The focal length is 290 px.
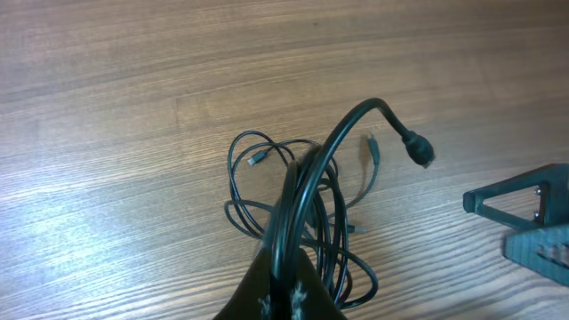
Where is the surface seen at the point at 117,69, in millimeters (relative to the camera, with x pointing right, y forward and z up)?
(-225, 385, 123)

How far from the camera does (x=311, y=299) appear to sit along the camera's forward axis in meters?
0.061

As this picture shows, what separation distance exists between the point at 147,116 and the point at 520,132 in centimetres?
54.0

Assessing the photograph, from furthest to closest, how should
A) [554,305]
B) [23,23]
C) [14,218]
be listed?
[23,23] > [554,305] > [14,218]

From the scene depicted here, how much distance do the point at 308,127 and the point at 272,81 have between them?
0.277 ft

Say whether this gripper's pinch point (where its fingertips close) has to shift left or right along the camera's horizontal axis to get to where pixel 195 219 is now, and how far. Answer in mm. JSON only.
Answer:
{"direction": "left", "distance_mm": 105}

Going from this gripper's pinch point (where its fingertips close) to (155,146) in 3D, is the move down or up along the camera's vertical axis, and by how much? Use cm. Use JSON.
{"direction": "up", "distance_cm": 5.2}

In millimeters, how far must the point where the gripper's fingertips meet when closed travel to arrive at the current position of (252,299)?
35

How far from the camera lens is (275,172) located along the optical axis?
0.368 m

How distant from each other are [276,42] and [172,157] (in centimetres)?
22.7

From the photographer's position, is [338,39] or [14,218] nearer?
[14,218]

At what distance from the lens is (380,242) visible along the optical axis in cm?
35.7

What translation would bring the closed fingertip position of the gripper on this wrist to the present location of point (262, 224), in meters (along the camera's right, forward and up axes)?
(-0.026, 0.249, -0.042)

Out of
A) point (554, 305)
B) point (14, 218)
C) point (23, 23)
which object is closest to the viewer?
point (14, 218)

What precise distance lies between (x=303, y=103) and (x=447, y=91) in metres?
0.229

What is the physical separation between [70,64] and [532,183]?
53.0cm

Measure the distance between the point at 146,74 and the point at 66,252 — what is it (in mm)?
236

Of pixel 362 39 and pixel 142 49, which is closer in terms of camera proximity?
pixel 142 49

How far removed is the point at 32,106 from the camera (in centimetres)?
35.5

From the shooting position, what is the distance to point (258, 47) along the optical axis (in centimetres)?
42.3

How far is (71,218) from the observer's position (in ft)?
1.055

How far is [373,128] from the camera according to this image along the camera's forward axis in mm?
405

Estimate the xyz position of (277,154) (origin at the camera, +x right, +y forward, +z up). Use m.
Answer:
(-0.010, 0.375, 0.009)

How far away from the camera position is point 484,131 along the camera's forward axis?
1.401ft

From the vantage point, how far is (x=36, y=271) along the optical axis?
0.302 metres

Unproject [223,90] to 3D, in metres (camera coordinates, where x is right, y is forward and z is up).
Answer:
(-0.084, 0.394, 0.097)
